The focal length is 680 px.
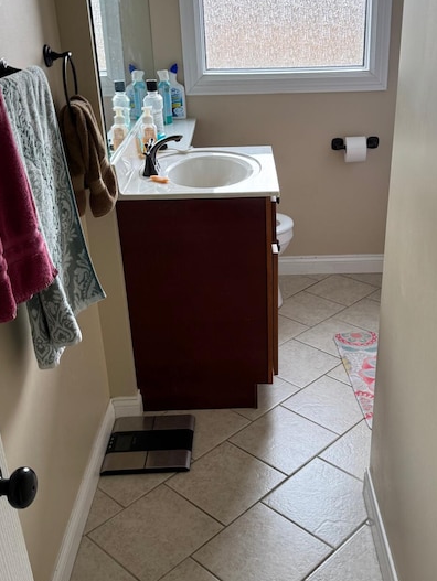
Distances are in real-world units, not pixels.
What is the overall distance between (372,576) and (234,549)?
1.36 ft

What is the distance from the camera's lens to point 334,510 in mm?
2158

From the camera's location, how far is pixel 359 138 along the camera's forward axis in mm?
3505

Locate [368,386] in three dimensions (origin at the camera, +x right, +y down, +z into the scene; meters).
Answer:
(0.63, 0.40, 2.83)

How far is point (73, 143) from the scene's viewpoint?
6.34 feet

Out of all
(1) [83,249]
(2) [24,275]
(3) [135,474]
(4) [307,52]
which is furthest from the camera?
(4) [307,52]

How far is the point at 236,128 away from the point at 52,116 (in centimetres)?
187

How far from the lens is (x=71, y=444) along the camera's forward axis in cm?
208

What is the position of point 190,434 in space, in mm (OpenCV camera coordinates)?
(-105, 541, 2536)

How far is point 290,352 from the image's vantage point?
122 inches

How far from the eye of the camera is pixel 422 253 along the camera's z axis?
1465 mm

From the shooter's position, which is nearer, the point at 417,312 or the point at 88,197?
the point at 417,312

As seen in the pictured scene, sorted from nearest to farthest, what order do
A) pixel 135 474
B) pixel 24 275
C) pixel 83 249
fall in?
pixel 24 275 → pixel 83 249 → pixel 135 474

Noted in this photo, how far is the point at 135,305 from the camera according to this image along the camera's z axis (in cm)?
250

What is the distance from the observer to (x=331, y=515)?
2.14m

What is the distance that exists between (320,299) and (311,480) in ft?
4.76

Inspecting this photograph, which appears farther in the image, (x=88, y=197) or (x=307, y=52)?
(x=307, y=52)

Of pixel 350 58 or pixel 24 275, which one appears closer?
pixel 24 275

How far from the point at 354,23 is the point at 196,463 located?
2.31 meters

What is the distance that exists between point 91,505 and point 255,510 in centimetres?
54

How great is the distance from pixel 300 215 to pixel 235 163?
1.05 m

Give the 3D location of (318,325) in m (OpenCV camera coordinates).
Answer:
(0.49, 0.17, 3.34)

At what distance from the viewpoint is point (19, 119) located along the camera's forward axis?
5.07 ft
